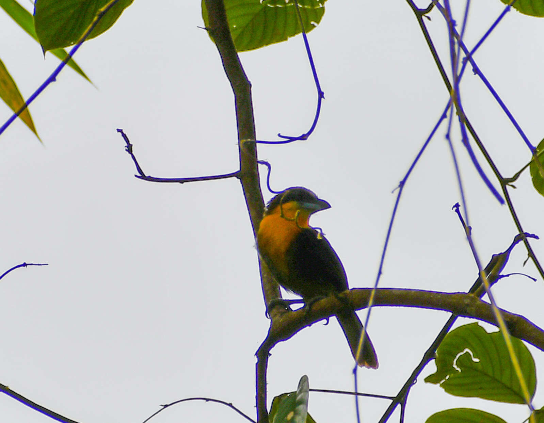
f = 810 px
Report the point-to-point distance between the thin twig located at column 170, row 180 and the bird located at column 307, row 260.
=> The thin twig located at column 170, row 180 and the bird located at column 307, row 260 are 22.5 cm apart.
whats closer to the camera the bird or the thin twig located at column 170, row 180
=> Of the bird and the thin twig located at column 170, row 180, the one in front from the camera's view is the thin twig.
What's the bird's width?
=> A grasp on the bird requires a jaw opening of about 6.7 cm.
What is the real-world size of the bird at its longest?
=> In the real world, the longest dimension of the bird is about 20.0 cm.
